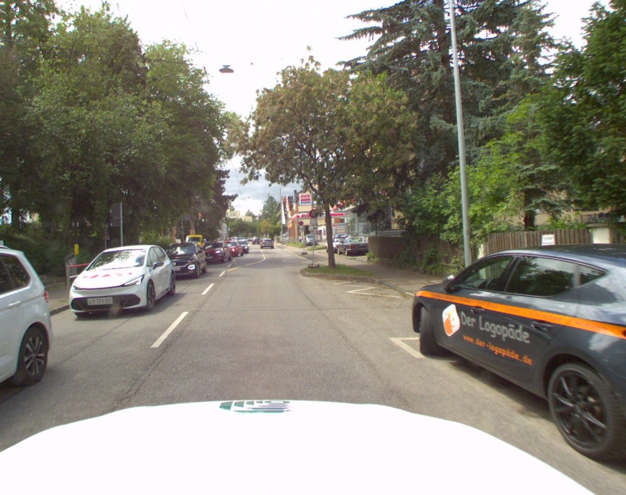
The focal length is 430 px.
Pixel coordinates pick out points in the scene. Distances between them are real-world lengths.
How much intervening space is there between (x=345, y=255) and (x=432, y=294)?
2478 cm

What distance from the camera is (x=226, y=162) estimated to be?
3544cm

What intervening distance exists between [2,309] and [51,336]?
113cm

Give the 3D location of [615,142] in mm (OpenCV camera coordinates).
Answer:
(4409, -1557, 7190)

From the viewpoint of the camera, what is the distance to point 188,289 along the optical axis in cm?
1307

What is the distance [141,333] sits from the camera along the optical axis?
669 centimetres

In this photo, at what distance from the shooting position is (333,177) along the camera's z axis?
16.9 metres

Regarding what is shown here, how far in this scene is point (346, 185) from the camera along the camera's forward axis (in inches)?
630

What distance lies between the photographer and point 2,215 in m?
16.2

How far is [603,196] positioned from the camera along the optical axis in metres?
7.55

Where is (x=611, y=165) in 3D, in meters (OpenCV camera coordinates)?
(4.58, -1.29, 7.57)

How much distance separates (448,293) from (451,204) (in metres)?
8.22

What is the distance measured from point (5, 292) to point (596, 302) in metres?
5.27

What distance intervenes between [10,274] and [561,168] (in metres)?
8.57

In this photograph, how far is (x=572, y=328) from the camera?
339cm

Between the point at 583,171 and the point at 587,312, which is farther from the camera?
the point at 583,171

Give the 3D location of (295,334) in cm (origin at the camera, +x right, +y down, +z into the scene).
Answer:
(-34, 135, 689)

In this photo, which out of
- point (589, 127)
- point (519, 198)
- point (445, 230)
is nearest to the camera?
point (589, 127)

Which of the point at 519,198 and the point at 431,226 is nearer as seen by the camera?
the point at 519,198

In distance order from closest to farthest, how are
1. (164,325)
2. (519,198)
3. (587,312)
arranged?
(587,312), (164,325), (519,198)

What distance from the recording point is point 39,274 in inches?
198

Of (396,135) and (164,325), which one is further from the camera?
(396,135)

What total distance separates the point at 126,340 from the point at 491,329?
4882 millimetres
